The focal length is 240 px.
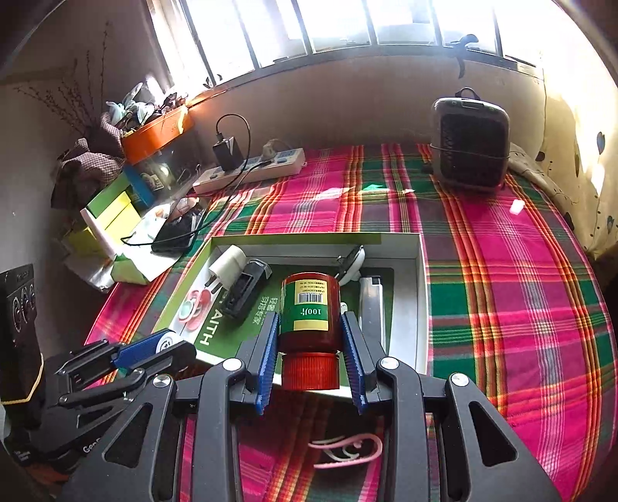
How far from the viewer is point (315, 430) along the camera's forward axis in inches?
5.64

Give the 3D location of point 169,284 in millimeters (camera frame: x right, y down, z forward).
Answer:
(-198, 35, 300)

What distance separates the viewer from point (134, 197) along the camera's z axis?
510 mm

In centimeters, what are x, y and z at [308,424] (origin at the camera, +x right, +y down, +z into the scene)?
(0.1, 12.4, 14.8)

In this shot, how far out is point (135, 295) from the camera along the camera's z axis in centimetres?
30.6

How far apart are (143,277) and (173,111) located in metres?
0.461

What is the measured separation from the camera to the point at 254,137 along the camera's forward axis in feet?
1.810

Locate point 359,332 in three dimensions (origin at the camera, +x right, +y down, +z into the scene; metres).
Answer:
(0.023, 0.032, 0.098)

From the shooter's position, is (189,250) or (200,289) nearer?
(200,289)

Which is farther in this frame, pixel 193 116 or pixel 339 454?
pixel 193 116

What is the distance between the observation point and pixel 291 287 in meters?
0.112

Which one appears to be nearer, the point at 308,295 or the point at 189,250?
the point at 308,295

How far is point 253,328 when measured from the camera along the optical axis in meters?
0.217

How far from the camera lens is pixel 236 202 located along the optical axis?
40.7cm

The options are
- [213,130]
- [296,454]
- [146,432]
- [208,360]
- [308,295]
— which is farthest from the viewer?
[213,130]

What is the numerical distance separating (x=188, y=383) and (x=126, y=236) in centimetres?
58.6

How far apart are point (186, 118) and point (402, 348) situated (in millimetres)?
714

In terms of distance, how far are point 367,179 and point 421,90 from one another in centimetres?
25.5

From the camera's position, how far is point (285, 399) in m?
0.165

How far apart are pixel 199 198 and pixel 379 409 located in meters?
0.473

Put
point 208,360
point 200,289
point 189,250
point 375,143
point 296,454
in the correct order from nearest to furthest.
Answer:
1. point 296,454
2. point 208,360
3. point 200,289
4. point 189,250
5. point 375,143

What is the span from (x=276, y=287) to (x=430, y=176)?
0.292 meters

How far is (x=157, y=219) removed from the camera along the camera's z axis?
1.245 feet
